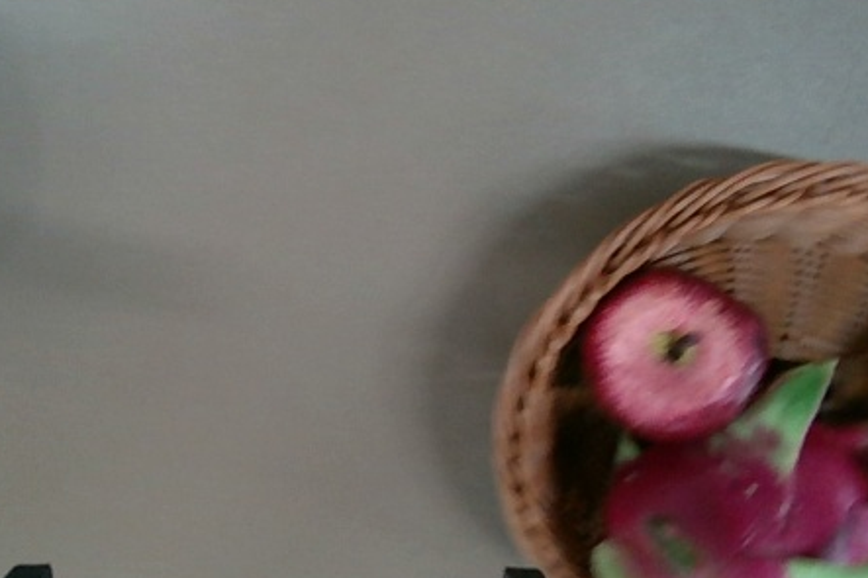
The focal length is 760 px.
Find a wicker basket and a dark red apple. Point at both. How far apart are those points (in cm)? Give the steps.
Wicker basket: at (814, 241), depth ≈ 35.3 cm
Dark red apple: at (675, 353), depth ≈ 30.2 cm
Gap across the image ≈ 10.3 cm
Depth gap = 35.3 − 30.2 = 5.1 cm
Total distance = √(gap across the image² + depth gap²) = √(10.3² + 5.1²) = 11.5 cm
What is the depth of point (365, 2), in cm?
34.7
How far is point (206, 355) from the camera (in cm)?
40.5
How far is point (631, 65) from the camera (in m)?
0.35
